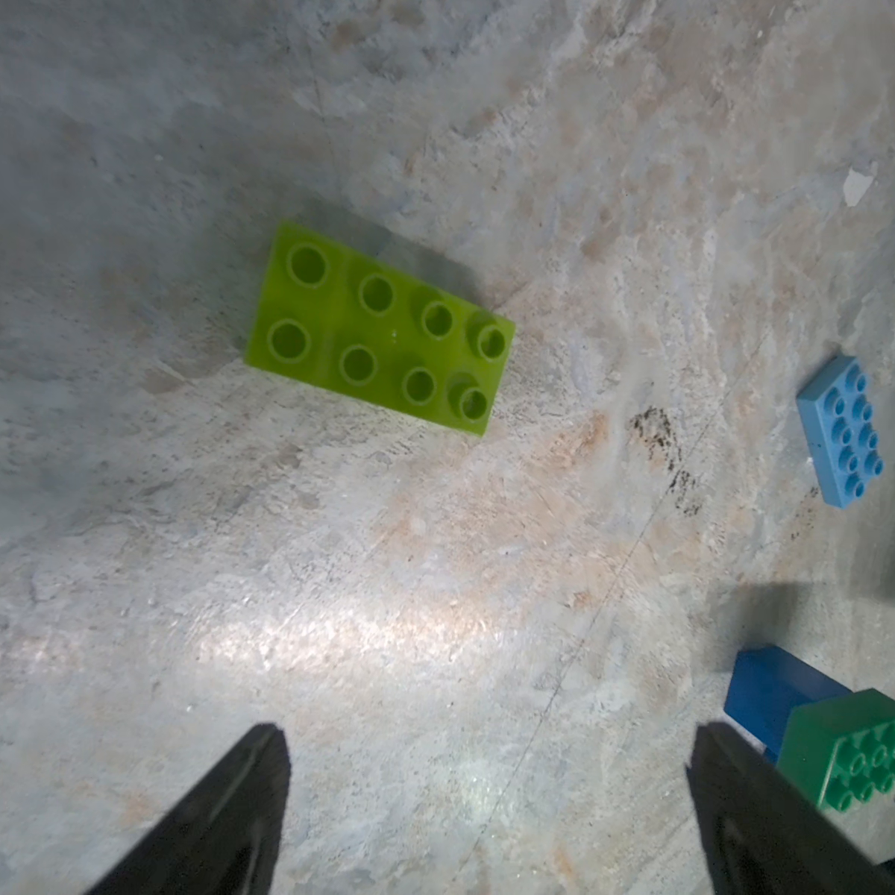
**In the approach direction, what's the distance between the fingertips and the lime oblong lego brick near (361,330)? Reply in plain English.**
The lime oblong lego brick near (361,330) lies ahead of the gripper tips, along the gripper axis, by 6.2 centimeters.

**In the image, to point at the lime oblong lego brick near (361,330), up or down for the end effector? Reply in plain English.**
For the jaws to point directly at the lime oblong lego brick near (361,330), the camera frame direction is up.

**The gripper must shift which way to line up with the lime oblong lego brick near (361,330), left or right? Reply in plain English.**
Relative to my fingers, the lime oblong lego brick near (361,330) is on my left.

